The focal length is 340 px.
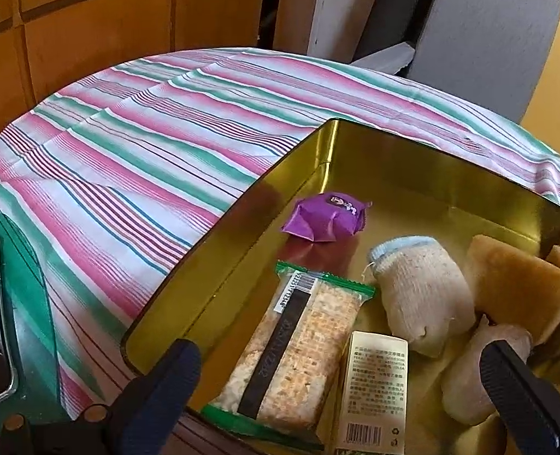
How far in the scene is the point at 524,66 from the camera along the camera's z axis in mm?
682

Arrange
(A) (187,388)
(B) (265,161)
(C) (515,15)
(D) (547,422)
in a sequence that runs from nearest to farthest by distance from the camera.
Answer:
(D) (547,422) → (A) (187,388) → (B) (265,161) → (C) (515,15)

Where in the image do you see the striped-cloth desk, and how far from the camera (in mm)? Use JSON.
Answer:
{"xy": [134, 145], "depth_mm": 337}

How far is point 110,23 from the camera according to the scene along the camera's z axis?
21.22 inches

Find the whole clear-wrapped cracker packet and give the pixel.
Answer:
(287, 353)

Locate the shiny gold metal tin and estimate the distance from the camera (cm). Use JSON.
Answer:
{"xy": [451, 172], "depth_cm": 28.0}

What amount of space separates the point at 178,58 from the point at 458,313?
24.66 inches

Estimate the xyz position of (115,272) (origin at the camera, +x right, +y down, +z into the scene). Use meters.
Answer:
(-0.120, 0.030, 0.220)

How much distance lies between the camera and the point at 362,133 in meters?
0.301

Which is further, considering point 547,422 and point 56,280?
point 56,280

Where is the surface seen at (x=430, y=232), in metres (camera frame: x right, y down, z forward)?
(0.128, 0.004, 0.268)

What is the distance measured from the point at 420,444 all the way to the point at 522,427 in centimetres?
10.5

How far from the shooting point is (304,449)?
13.3 centimetres

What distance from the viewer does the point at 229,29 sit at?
86.6 centimetres

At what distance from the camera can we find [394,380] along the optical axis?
0.138 m

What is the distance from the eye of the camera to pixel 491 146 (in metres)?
0.396

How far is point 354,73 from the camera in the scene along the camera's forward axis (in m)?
0.499

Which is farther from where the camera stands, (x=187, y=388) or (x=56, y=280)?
(x=56, y=280)

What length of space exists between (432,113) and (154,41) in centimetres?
63.9

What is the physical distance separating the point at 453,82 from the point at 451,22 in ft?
0.633
